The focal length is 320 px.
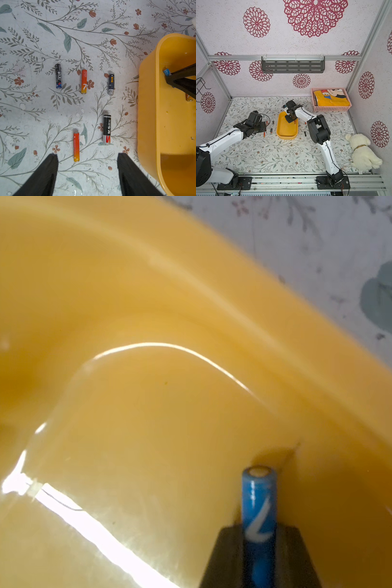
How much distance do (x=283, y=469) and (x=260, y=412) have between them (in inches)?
0.71

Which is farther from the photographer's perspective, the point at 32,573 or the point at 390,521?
the point at 32,573

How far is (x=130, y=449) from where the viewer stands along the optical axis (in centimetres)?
10.7

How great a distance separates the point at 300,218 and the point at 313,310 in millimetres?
27

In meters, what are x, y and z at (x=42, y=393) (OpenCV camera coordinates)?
(-0.044, 0.000, 0.106)

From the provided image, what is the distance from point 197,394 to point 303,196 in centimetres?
6.6

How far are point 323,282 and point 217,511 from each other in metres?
0.075

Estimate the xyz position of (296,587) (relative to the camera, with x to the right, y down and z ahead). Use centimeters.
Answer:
(2.2, 4.0, 7.1)

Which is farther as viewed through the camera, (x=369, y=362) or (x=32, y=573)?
(x=32, y=573)

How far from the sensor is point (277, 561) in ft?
0.270

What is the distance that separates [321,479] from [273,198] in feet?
0.272

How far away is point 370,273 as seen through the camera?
8.9 cm

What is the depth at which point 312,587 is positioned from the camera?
0.230 feet

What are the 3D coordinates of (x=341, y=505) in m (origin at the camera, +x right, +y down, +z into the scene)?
(0.045, 0.033, 0.096)

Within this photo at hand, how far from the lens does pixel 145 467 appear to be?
0.352 ft

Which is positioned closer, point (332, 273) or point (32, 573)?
point (332, 273)

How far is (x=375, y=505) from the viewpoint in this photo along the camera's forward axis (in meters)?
0.094

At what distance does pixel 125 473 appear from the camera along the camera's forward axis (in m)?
0.109

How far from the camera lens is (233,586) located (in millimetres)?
75

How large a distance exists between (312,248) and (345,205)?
0.016 meters

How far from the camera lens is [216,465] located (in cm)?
10.4
